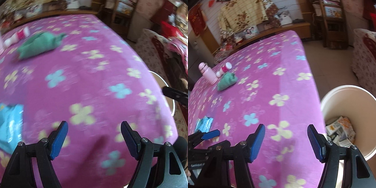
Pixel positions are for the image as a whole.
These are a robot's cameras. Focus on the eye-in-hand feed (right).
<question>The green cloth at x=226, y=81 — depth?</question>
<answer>29.7cm</answer>
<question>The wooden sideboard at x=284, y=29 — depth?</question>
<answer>109.8cm</answer>
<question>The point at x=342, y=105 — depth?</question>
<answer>32.3cm</answer>
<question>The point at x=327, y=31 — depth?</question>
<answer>86.5cm</answer>
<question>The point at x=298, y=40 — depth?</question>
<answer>43.2cm</answer>
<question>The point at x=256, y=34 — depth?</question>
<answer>127.0cm</answer>
